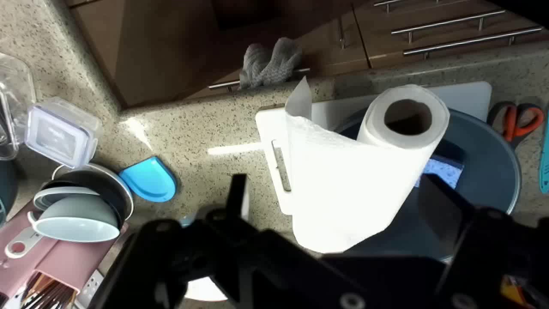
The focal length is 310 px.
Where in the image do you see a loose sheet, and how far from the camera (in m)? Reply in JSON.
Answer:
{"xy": [330, 188], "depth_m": 0.412}

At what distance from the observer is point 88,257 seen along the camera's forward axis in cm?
70.0

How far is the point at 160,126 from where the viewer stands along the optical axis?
0.596 m

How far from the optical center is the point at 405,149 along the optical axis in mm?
299

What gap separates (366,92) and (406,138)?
0.216 m

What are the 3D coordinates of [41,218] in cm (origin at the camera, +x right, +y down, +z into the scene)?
(-44.0, 11.8, 59.0)

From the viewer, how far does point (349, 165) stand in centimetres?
36.1

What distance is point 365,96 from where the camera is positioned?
0.499m

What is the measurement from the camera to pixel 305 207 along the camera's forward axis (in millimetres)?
446

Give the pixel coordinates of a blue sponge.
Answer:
[443,172]

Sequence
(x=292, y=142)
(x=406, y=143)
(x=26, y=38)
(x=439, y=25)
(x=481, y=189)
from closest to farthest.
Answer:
(x=406, y=143), (x=292, y=142), (x=481, y=189), (x=26, y=38), (x=439, y=25)

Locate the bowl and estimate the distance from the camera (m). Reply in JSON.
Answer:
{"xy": [497, 159], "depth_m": 0.408}

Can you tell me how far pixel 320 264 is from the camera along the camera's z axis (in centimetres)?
8.5

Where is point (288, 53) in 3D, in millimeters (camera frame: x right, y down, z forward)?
(24, -201, 618)

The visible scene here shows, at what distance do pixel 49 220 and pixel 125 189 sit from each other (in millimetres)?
141

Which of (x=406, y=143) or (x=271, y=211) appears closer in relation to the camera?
(x=406, y=143)

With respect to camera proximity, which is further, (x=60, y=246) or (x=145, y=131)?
(x=60, y=246)

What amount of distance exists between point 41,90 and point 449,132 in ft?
2.343

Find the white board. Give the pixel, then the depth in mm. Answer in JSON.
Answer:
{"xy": [271, 125], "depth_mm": 549}

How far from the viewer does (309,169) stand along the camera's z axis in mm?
399

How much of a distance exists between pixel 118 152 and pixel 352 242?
49.1cm
